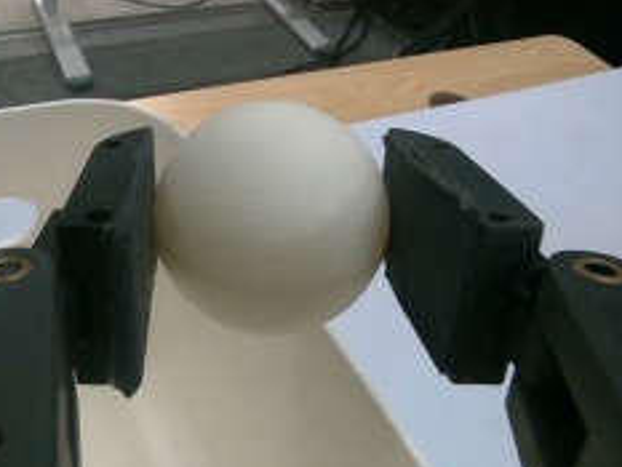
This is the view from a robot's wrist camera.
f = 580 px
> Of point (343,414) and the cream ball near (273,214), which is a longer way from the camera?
Point (343,414)
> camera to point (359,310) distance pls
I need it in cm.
Around 34.7 cm
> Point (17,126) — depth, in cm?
Around 18.2 cm
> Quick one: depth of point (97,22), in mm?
Around 1773 mm
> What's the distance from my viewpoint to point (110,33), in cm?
Around 174.4 cm
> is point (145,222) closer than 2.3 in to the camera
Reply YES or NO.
NO
